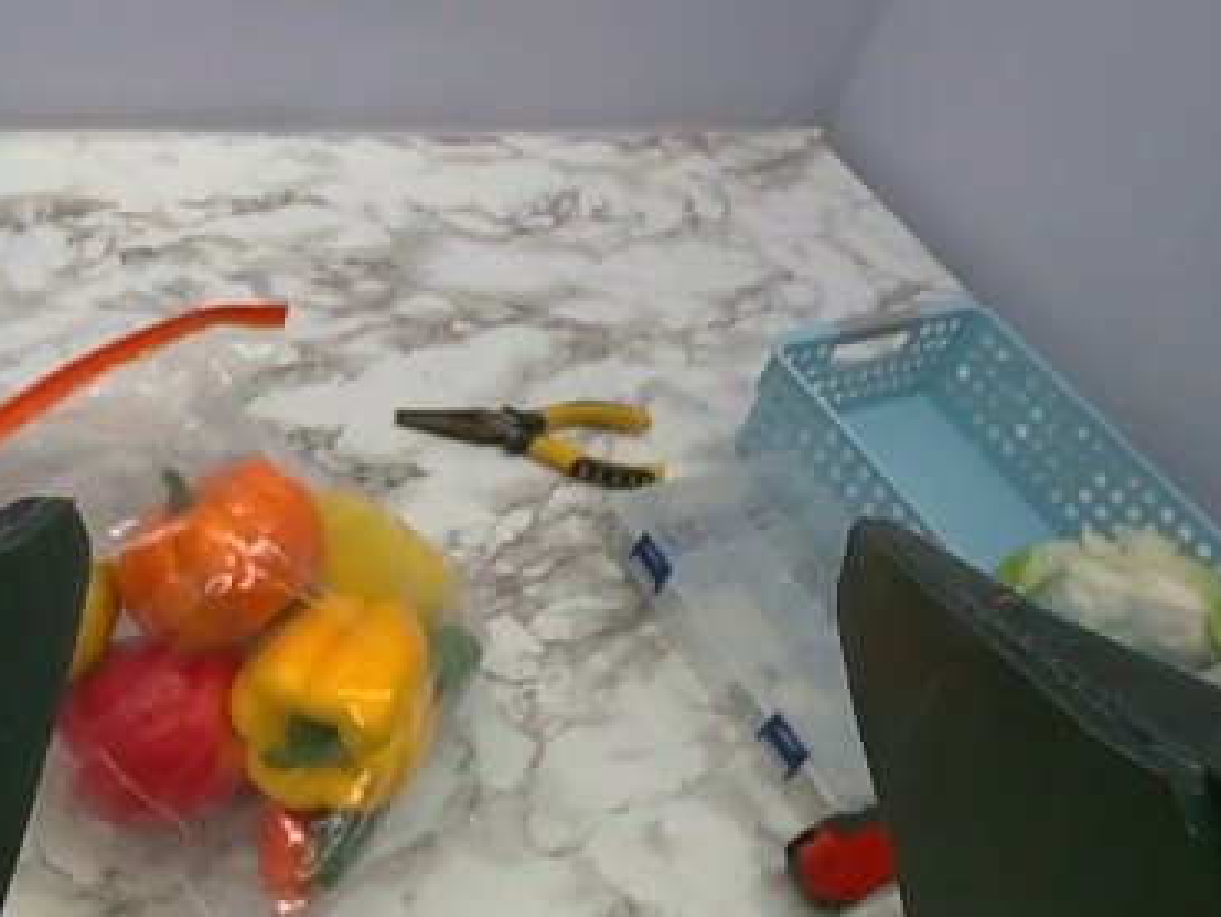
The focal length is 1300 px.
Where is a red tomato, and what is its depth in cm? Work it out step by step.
Location: (147, 716)
Edge pixels: (144, 648), (155, 820)
Apparent size = sqrt((155 - 144)^2 + (820 - 648)^2) = 172 px
Physical size ≈ 6.6 cm
Distance = focal length * physical size / apparent size = 1300 * 6.6 / 172 = 49.9 cm
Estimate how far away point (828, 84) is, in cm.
119.8
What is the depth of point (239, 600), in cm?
48.7
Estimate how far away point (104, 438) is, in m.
0.682
